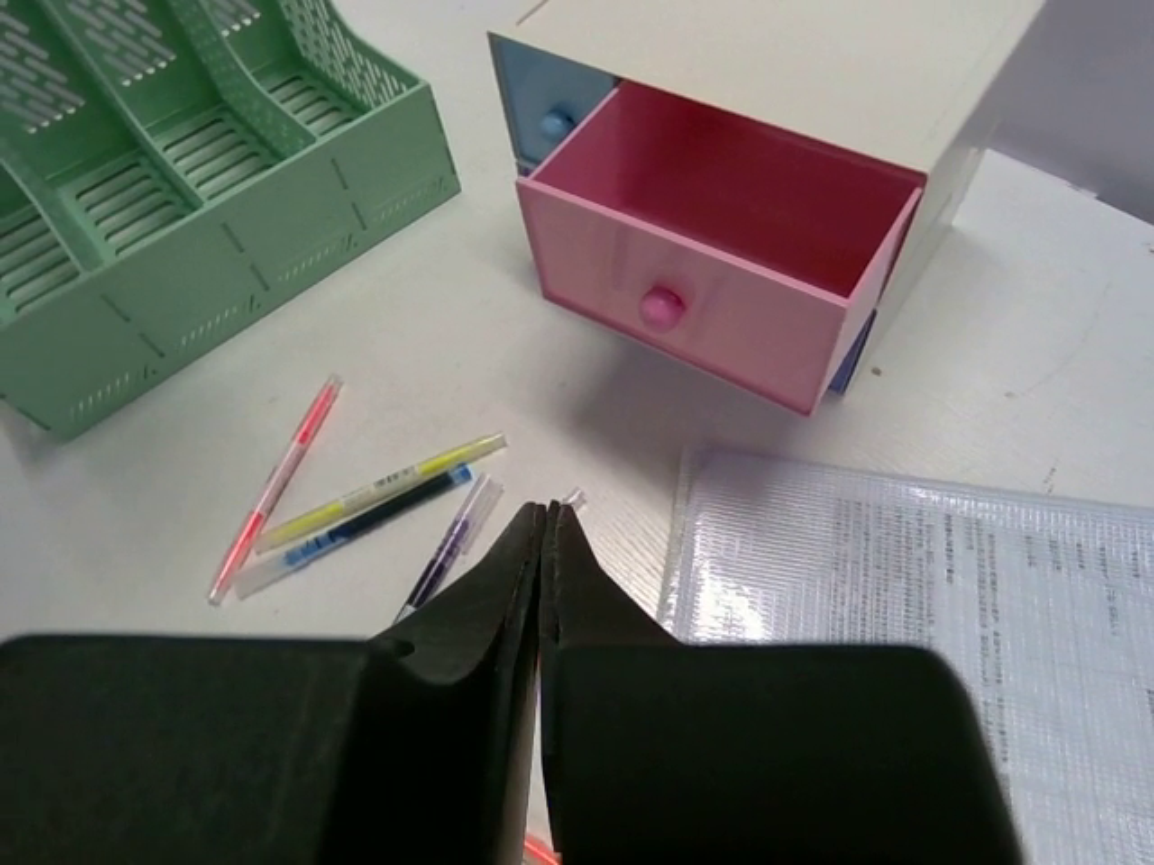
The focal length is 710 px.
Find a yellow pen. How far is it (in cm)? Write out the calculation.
Position in the image: (406, 478)
Endpoints: (254, 548), (503, 435)
Span in pixels = sqrt((503 - 254)^2 + (548 - 435)^2) = 273 px
Physical span ≈ 15.5 cm
Depth = focal length * physical span / span in pixels = 710 * 15.5 / 273 = 40.3 cm
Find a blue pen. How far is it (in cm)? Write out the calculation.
Position in the image: (278, 566)
Endpoints: (234, 588), (470, 471)
Span in pixels = sqrt((470 - 234)^2 + (588 - 471)^2) = 263 px
Physical span ≈ 14.4 cm
Depth = focal length * physical span / span in pixels = 710 * 14.4 / 263 = 38.9 cm
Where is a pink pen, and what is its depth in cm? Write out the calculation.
Position in the image: (327, 397)
Endpoints: (210, 602), (337, 376)
Span in pixels = sqrt((337 - 210)^2 + (602 - 376)^2) = 259 px
Physical span ≈ 15.3 cm
Depth = focal length * physical span / span in pixels = 710 * 15.3 / 259 = 41.9 cm
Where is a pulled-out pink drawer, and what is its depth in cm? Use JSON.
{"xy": [707, 211], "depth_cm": 36.7}
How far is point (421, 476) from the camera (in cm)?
40.7
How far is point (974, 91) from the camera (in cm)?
29.8
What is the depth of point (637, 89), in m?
0.338
